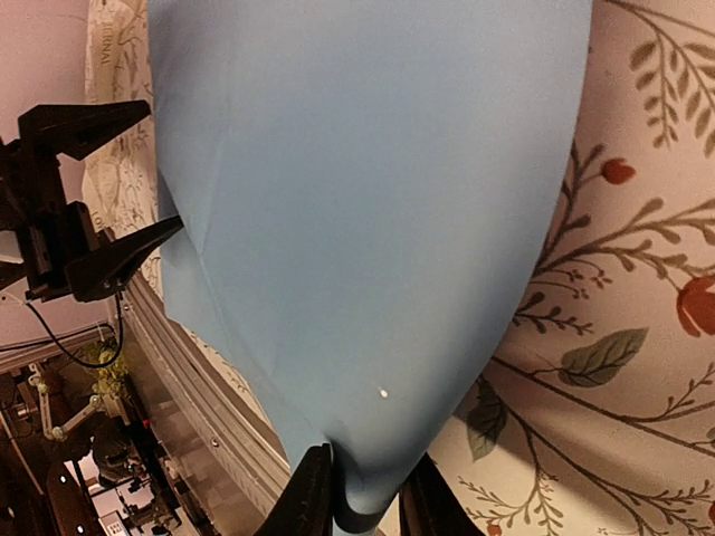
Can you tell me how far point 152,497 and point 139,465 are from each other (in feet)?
1.099

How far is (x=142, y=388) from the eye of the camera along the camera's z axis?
2.065 feet

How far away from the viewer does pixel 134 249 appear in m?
0.194

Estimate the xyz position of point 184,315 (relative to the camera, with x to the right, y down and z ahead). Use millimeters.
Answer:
(-123, 35, 248)

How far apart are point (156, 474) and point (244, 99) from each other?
3.783 m

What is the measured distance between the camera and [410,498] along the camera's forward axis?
0.068 m

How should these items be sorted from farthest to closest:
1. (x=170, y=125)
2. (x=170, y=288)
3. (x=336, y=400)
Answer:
(x=170, y=288) > (x=170, y=125) > (x=336, y=400)

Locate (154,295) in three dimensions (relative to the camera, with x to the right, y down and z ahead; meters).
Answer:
(-0.196, 0.028, 0.328)

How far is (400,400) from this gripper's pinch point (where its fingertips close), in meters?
0.022

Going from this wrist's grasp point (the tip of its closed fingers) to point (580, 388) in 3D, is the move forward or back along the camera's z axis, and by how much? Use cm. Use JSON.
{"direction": "back", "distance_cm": 1.7}

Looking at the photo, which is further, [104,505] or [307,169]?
[104,505]

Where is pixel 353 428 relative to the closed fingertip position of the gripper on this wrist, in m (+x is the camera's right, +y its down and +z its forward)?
(-0.003, 0.001, 0.025)

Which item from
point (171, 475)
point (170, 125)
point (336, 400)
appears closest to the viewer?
point (336, 400)

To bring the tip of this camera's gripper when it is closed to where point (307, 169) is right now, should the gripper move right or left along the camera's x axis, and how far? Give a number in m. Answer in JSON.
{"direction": "left", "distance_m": 0.018}

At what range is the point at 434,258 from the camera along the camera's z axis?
95 mm

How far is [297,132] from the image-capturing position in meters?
0.121

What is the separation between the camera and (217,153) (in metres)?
0.163

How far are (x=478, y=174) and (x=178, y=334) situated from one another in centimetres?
29.5

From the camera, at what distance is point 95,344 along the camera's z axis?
30.24 inches

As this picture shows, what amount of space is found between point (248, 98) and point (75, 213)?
0.548 ft

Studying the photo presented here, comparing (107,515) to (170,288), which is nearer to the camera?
(170,288)

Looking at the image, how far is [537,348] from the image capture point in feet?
0.272

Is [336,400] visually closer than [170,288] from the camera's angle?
Yes

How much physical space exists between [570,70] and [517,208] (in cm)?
3.2

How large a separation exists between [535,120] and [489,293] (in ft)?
0.136

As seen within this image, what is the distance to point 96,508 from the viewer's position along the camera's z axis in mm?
2526

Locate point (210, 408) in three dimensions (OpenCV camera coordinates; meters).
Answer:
(-0.125, 0.119, 0.289)
